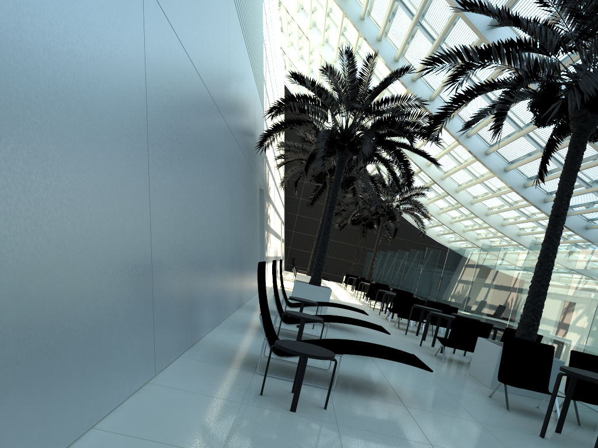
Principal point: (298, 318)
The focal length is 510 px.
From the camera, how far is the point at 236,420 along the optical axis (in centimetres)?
383

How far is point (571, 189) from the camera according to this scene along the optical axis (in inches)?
308

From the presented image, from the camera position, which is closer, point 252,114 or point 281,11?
point 252,114

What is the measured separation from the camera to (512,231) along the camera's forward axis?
25324mm

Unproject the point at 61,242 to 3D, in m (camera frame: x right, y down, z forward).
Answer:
(-1.27, -0.40, 2.71)

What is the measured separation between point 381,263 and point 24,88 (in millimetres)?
28403

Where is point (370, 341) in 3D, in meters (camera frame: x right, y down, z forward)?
(1.39, 0.44, 9.87)

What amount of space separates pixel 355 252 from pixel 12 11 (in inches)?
1310

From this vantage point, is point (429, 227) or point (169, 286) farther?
point (429, 227)

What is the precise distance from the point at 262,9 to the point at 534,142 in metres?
9.65

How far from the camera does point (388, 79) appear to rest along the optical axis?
39.0 feet

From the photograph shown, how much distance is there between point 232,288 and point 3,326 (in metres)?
7.21

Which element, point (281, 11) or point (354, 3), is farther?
point (281, 11)

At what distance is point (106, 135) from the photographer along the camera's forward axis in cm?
334

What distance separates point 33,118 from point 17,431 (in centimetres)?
147

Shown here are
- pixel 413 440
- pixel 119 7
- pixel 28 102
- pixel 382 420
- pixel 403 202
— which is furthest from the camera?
pixel 403 202

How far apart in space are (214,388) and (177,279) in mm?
1378

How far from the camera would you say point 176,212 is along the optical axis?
204 inches

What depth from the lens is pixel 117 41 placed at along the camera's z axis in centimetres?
352

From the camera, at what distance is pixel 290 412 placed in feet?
14.2

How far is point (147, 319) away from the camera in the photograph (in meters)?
4.23

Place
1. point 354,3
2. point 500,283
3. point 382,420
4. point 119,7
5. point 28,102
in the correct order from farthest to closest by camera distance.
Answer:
point 354,3 → point 500,283 → point 382,420 → point 119,7 → point 28,102

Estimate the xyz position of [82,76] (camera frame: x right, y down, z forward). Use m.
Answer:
(-1.26, -1.41, 2.97)
